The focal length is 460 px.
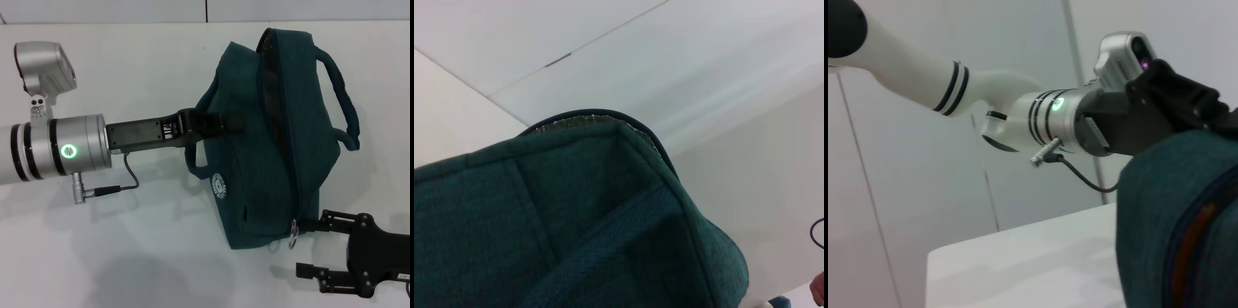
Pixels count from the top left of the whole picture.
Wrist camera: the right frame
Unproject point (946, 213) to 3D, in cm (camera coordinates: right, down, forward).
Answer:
(-27.5, 19.0, 149.1)

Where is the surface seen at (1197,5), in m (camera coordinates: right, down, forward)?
(0.298, -0.270, 0.847)

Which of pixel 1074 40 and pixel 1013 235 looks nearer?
pixel 1013 235

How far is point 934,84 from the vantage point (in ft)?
1.504

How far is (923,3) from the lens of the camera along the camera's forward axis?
1.404 meters

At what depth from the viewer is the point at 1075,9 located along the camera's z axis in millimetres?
1427

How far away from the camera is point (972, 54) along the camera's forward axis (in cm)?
145.0

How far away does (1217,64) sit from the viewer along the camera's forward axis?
0.833m

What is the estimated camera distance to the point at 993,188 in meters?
1.511

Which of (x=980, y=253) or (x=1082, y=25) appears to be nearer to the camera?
(x=980, y=253)

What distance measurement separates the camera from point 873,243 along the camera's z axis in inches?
57.47

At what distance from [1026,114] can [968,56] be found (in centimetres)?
105.4

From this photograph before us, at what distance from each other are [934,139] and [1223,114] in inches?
48.95

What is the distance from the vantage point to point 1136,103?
0.320 m

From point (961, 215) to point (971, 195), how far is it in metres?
0.072

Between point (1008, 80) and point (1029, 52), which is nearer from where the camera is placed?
point (1008, 80)

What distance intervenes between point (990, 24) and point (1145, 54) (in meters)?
1.120
